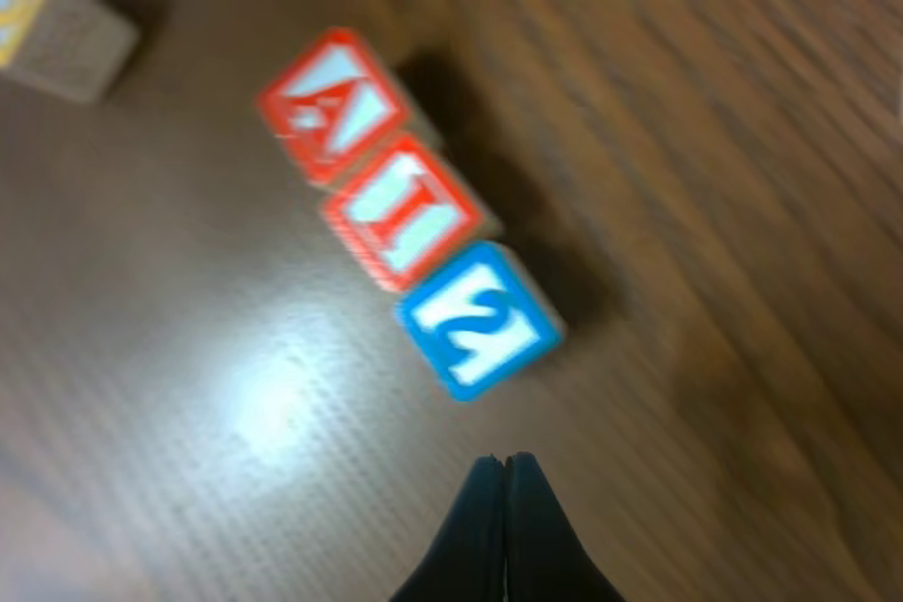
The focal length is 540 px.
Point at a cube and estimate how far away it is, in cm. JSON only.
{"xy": [477, 316], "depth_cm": 12.9}
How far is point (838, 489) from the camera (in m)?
0.14
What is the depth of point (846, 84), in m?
0.14
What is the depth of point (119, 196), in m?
0.18
